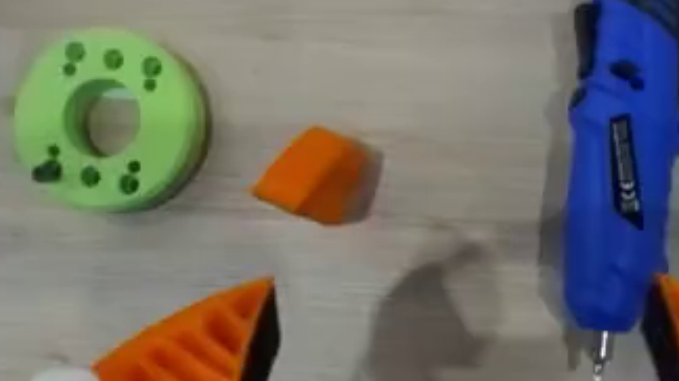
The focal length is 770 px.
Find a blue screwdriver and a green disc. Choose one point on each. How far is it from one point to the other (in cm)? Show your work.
Blue screwdriver: at (636, 21), depth ≈ 34.2 cm
Green disc: at (99, 61), depth ≈ 36.7 cm
Offset in the image plane ≈ 25.1 cm
Depth offset = 36.7 - 34.2 = 2.5 cm
Straight-line distance = √(offset in the image plane² + depth offset²) = √(25.1² + 2.5²) = 25.2 cm
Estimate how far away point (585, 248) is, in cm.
33.6
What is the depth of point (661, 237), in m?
0.340
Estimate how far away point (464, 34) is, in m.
0.382
